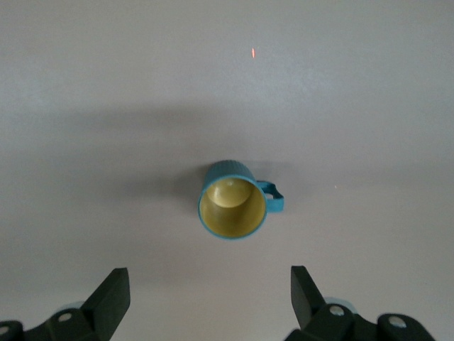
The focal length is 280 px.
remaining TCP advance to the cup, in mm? 257 mm
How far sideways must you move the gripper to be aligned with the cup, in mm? 24 mm right
